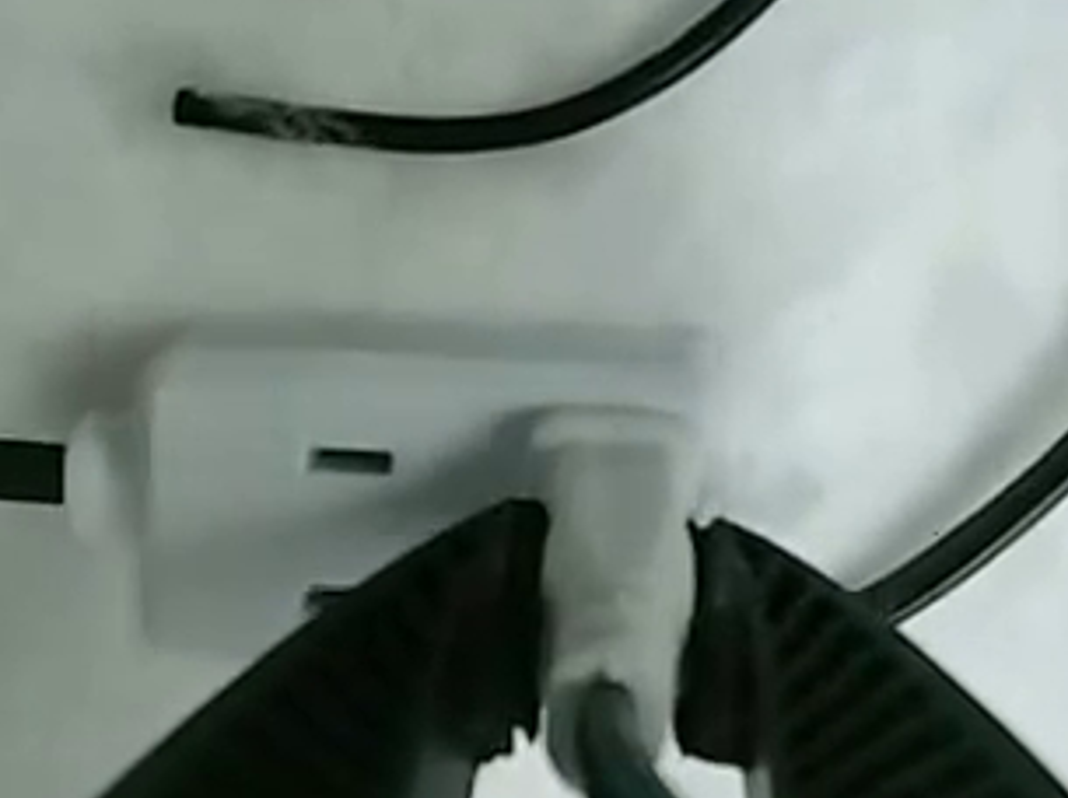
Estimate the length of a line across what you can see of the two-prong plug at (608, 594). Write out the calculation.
Real size ~ 1.2 cm
Endpoints: (542, 597), (696, 591)
Size in pixels = sqrt((696 - 542)**2 + (597 - 591)**2) = 154 px
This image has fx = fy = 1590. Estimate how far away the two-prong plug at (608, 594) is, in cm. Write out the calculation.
Distance = focal length * real size / size in pixels = 1590 * 1.2 / 154 = 12.4 cm
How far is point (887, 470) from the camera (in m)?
0.15
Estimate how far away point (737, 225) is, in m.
0.15
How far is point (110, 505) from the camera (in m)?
0.15
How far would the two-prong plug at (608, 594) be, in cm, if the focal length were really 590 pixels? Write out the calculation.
Distance = focal length * real size / size in pixels = 590 * 1.2 / 154 = 4.6 cm
